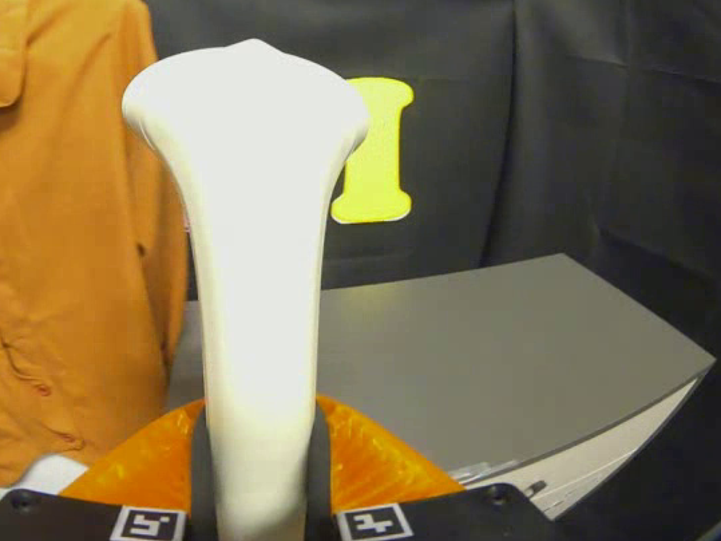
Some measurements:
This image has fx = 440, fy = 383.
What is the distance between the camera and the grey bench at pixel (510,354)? About 37.9cm from the camera.
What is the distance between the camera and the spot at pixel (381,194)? About 84.7cm from the camera.
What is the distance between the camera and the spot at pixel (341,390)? About 34.1cm from the camera.
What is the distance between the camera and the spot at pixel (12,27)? About 19.9cm from the camera.
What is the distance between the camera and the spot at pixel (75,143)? About 26.0cm from the camera.
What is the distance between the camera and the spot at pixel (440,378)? About 35.3cm from the camera.
